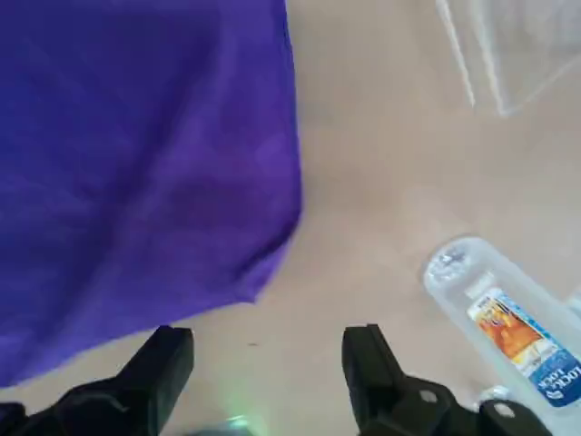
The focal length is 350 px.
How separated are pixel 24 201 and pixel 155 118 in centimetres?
9.9

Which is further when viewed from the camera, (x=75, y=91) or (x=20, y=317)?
(x=20, y=317)

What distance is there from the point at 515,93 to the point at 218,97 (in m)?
0.251

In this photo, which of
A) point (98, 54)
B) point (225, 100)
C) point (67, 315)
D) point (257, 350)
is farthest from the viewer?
point (257, 350)

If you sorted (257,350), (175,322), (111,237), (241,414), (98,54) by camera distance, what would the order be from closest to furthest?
(98,54) → (111,237) → (175,322) → (257,350) → (241,414)

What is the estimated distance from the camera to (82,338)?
29.8 centimetres

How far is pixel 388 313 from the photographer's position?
0.436 metres

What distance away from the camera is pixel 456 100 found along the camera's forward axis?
0.927ft

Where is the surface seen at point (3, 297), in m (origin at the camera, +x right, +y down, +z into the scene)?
(-0.211, 0.055, 0.253)

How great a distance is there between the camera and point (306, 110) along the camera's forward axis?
0.247m

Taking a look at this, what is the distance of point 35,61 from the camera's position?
182 millimetres

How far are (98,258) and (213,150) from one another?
0.394ft

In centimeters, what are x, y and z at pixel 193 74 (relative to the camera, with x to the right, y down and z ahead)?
(-6.0, -8.9, 20.9)

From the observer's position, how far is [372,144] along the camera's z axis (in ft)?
0.924

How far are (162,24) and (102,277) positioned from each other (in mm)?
187

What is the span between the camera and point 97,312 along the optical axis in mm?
288

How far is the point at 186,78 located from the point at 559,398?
14.10 inches

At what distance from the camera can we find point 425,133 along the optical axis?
0.958 ft

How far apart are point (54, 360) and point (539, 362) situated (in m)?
0.410

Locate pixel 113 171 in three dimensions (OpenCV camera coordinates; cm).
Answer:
(-11.7, -3.3, 22.7)

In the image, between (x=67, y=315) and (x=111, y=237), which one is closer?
(x=111, y=237)

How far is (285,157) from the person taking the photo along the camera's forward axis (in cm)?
26.2
